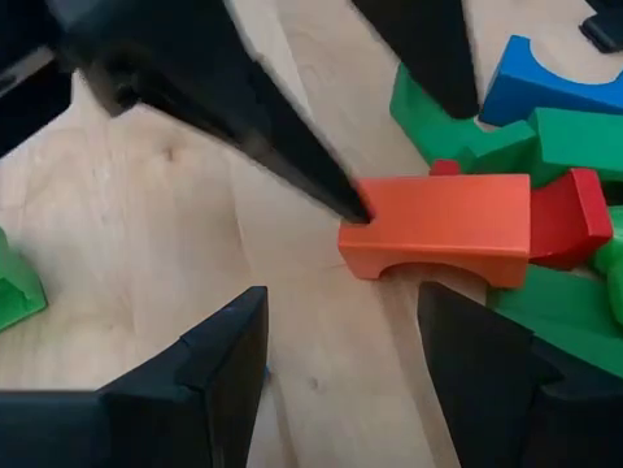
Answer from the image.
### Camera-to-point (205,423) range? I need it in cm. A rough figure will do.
6 cm

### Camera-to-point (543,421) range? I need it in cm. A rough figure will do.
6 cm

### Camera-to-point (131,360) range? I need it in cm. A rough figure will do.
15 cm

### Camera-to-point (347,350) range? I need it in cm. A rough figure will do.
15 cm

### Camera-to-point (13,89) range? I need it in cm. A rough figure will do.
10 cm

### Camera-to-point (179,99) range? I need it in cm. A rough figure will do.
11 cm

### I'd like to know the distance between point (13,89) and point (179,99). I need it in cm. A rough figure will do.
4 cm

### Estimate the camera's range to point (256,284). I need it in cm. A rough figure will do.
17 cm

